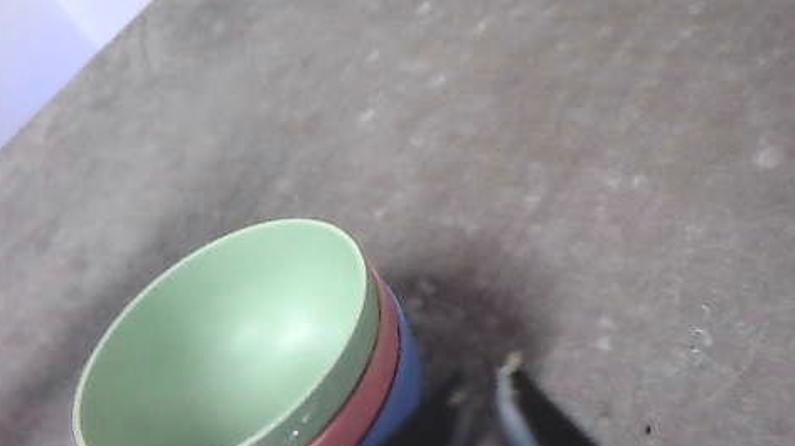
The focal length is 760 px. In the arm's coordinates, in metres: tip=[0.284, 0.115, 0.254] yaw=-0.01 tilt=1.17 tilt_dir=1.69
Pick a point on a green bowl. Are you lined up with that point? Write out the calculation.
Green bowl: at (231, 344)
Going straight down, the gripper lands: below the picture
Offset right in the picture ≈ -0.207 m
Offset up in the picture ≈ 0.185 m
Picture right, in the arm's axes = (cos(yaw), sin(yaw)) = (cos(-0.01), sin(-0.01)) = (1.000, -0.010)
Picture up, in the arm's axes = (-sin(yaw), cos(yaw)) = (0.010, 1.000)
Move = offset right · picture right + offset up · picture up = -0.207 · (1.000, -0.010) + 0.185 · (0.010, 1.000) = (-0.205, 0.187) m
Goal = tip + move = (0.284, 0.115) + (-0.205, 0.187) = (0.079, 0.302) m
Distance to move = √((-0.205)² + 0.187²) = 0.277 m
Lined up (within 0.02 m)? 0.277 ≥ 0.02, so no
